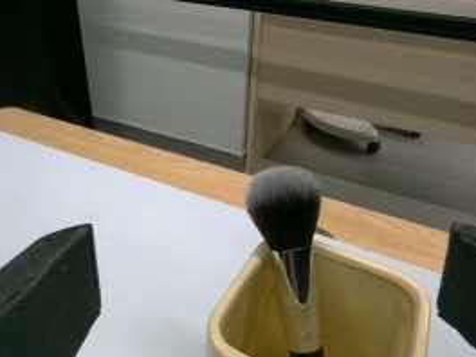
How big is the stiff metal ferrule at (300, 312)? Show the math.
True size ~ 4.8 cm
Opposite edges: (292, 252), (306, 352)
Apparent size = sqrt((306 - 292)**2 + (352 - 252)**2) = 101 px
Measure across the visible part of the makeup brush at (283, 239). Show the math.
True size ~ 8.7 cm
Opposite edges: (281, 166), (288, 348)
Apparent size = sqrt((288 - 281)**2 + (348 - 166)**2) = 182 px
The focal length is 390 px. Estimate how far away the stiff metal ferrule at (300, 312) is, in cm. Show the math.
Distance = focal length * true size / apparent size = 390 * 4.8 / 101 = 18.5 cm
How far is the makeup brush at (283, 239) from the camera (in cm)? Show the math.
Distance = focal length * true size / apparent size = 390 * 8.7 / 182 = 18.6 cm
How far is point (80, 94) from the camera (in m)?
1.602
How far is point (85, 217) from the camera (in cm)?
37.9
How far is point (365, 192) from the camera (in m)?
1.531
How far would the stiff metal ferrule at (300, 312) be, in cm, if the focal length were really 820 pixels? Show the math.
Distance = focal length * true size / apparent size = 820 * 4.8 / 101 = 39.0 cm
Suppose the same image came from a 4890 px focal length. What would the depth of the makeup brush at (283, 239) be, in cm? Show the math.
Distance = focal length * true size / apparent size = 4890 * 8.7 / 182 = 233.8 cm
